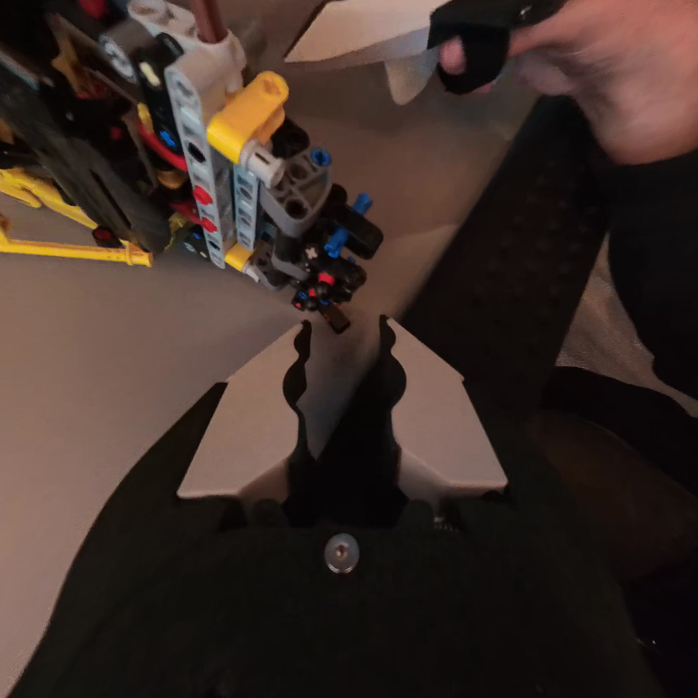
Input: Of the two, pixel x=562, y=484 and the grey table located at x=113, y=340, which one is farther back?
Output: The grey table located at x=113, y=340.
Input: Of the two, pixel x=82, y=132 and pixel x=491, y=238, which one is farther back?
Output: Pixel x=491, y=238.
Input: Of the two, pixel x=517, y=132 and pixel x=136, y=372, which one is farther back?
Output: Pixel x=517, y=132.
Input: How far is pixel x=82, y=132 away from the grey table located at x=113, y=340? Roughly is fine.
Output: ~0.09 m.
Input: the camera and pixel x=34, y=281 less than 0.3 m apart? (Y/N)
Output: Y.
